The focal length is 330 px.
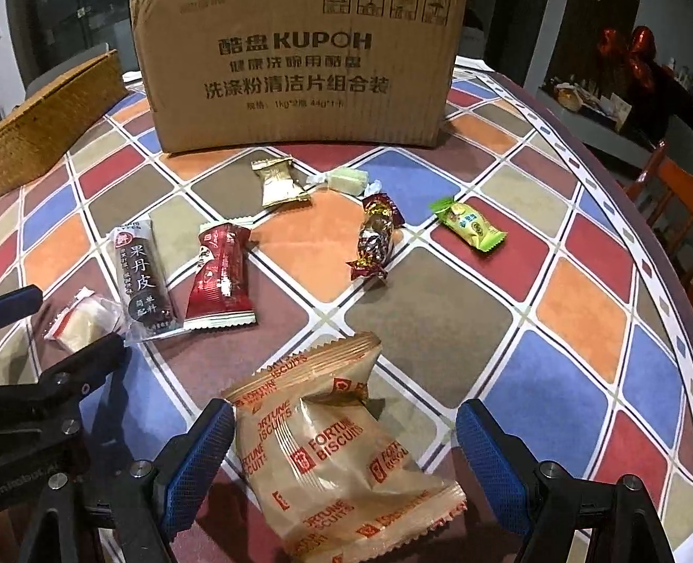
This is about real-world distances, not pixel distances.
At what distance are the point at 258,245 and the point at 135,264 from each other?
7.0cm

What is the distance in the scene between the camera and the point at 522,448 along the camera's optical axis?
0.246 ft

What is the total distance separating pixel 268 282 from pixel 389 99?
162 millimetres

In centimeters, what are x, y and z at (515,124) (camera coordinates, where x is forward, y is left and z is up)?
(32.3, -20.2, 19.5)

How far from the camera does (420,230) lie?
0.622ft

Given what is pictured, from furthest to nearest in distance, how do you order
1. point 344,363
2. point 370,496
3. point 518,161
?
point 518,161 → point 344,363 → point 370,496

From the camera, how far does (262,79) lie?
19.4 centimetres

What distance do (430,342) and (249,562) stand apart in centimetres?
12.4

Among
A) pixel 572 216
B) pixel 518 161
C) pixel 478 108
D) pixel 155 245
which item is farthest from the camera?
pixel 478 108

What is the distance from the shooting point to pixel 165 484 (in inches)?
2.35

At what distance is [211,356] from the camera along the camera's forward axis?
0.445 ft

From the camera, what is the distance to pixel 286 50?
0.178 metres

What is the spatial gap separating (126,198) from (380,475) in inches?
9.98

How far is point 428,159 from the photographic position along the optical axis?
24.3 centimetres

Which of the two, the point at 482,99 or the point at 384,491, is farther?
the point at 482,99

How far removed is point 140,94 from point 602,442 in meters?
0.658

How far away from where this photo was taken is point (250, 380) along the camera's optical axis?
0.113m

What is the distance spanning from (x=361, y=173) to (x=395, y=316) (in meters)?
0.104

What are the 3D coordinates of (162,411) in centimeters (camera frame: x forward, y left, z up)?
(11.8, 8.1, -5.5)

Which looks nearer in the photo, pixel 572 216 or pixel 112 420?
pixel 112 420

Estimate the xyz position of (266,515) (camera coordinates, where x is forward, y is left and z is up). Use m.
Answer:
(0.085, 0.027, -0.077)

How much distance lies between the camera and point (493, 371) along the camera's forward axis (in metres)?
0.137

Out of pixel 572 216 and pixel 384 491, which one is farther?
pixel 572 216
